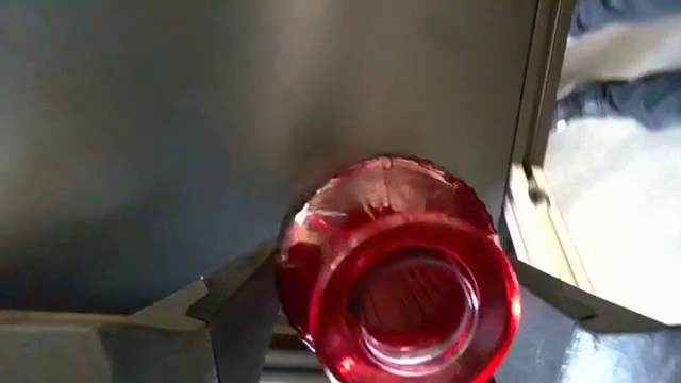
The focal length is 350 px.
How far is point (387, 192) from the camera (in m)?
0.077
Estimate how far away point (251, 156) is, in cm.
17.8
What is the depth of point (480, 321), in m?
0.074
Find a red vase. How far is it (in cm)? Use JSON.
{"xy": [399, 278], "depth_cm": 7.4}
